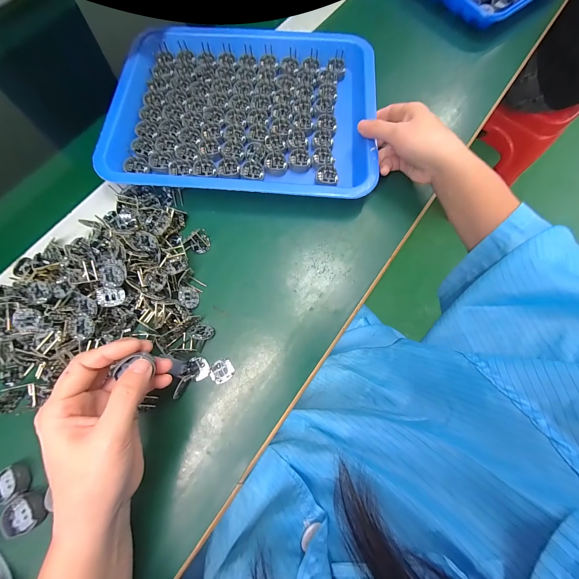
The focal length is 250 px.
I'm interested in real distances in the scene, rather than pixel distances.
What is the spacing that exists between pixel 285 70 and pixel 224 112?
0.111 metres

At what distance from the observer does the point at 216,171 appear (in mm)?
312

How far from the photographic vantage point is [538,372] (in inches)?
7.07

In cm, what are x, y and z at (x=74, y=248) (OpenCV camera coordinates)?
(-23.7, -4.5, 27.7)

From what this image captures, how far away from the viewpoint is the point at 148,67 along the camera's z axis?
1.129 ft

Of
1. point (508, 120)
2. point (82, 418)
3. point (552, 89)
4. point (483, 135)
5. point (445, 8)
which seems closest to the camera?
point (82, 418)

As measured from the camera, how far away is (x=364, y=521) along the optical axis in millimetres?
173

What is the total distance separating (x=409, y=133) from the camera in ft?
0.851

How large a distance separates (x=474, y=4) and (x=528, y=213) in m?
0.396

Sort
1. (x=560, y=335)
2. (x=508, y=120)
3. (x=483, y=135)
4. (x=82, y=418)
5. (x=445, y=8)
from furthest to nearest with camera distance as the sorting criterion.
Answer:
(x=483, y=135)
(x=508, y=120)
(x=445, y=8)
(x=560, y=335)
(x=82, y=418)

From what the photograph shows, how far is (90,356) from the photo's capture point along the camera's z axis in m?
0.183

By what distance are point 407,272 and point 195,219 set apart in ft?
3.434

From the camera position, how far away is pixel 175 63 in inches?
14.04

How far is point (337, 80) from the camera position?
0.358 metres

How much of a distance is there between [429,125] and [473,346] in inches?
8.98

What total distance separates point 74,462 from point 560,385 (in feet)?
1.056

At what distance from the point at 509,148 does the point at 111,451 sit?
4.150 feet

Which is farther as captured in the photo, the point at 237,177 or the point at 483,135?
the point at 483,135

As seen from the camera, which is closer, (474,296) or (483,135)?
(474,296)

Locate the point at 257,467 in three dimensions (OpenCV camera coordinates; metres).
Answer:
(-0.035, 0.198, 0.279)

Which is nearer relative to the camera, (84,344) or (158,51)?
(84,344)

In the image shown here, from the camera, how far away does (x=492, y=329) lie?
9.61 inches

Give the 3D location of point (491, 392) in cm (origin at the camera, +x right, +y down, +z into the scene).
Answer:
(16.0, 8.1, 19.9)
